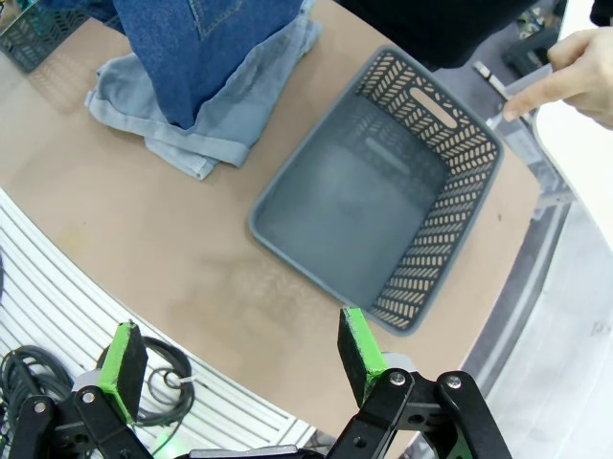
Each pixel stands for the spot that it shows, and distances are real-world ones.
Distance from point column 450, row 153 to point column 180, row 265?
Answer: 16.9 inches
Distance from point column 462, row 185 to point column 99, row 144?
Answer: 20.7 inches
Distance from point column 72, row 273 to point column 73, row 15?
Answer: 17.5 inches
